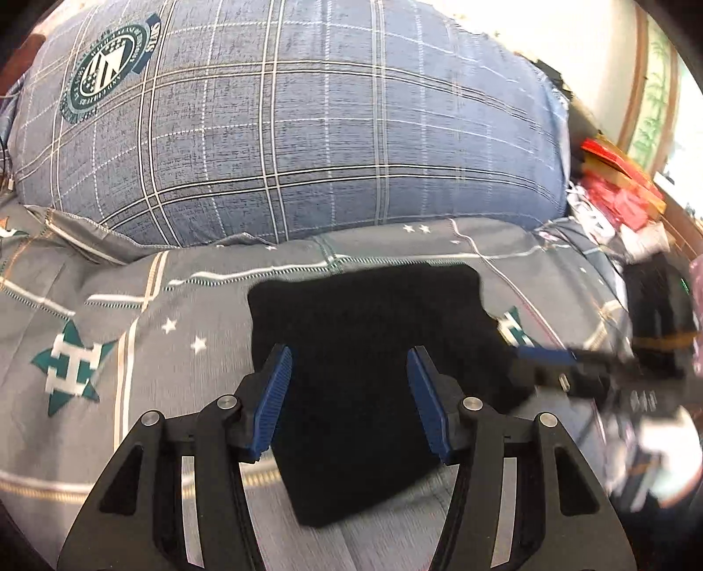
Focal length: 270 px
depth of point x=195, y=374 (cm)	18.6
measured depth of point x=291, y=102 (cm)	27.6
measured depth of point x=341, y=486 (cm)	14.0
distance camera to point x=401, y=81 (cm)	31.3
